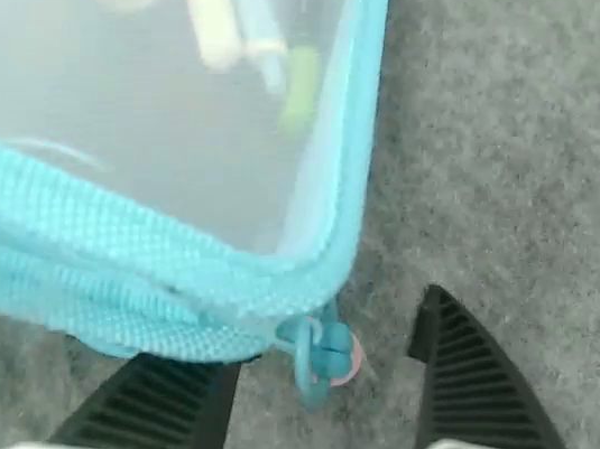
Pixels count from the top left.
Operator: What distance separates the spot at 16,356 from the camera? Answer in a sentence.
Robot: By my estimate, the spot at 16,356 is 16.5 centimetres from the camera.
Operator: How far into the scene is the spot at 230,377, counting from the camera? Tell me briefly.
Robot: The spot at 230,377 is at a depth of 10.7 centimetres.
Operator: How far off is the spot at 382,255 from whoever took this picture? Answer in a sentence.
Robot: The distance between the lens and the spot at 382,255 is 19.0 centimetres.
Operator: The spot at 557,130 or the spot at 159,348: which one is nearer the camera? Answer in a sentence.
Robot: Of the spot at 557,130 and the spot at 159,348, nearest the camera position is the spot at 159,348.
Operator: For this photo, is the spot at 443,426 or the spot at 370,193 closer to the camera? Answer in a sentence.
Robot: Weighing the spot at 443,426 against the spot at 370,193 for camera distance, the nearer is the spot at 443,426.
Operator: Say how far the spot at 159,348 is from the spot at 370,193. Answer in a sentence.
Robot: The real-world distance between the spot at 159,348 and the spot at 370,193 is approximately 11.7 centimetres.
